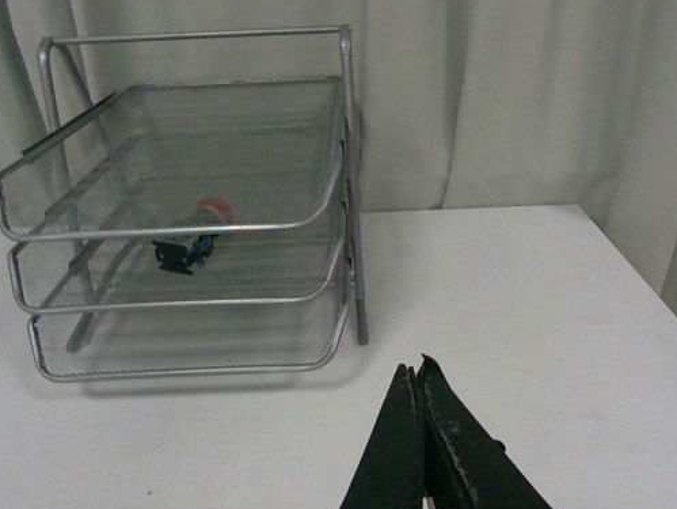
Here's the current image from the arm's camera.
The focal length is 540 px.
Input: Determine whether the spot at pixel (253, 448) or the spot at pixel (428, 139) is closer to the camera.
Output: The spot at pixel (253, 448).
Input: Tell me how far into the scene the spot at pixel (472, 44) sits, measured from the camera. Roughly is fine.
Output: 24 inches.
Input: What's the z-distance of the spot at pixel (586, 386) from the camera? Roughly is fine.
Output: 18 inches.
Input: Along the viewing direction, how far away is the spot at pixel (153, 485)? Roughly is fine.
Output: 16 inches.
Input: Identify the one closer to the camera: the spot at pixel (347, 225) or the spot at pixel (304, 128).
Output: The spot at pixel (347, 225).
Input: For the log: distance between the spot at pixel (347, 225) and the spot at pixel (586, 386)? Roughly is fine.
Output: 10 inches.
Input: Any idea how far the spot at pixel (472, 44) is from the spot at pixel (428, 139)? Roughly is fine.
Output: 5 inches.
